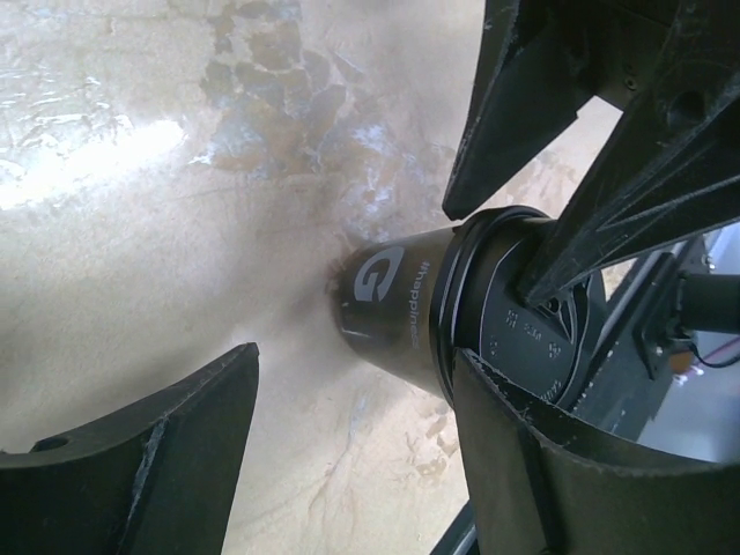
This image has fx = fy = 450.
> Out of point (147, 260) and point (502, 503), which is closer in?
Point (502, 503).
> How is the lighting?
The scene is fairly well lit, with a bright glare reflecting off the surface at the upper left.
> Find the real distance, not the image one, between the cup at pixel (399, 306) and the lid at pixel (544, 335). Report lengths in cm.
Approx. 6 centimetres.
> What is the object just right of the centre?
Cup
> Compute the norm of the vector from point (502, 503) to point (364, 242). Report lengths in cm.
Approx. 17 centimetres.
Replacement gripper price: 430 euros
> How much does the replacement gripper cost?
The replacement gripper costs 430 euros.
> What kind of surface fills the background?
A shiny, stained beige surface
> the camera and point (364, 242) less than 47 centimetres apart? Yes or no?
Yes.
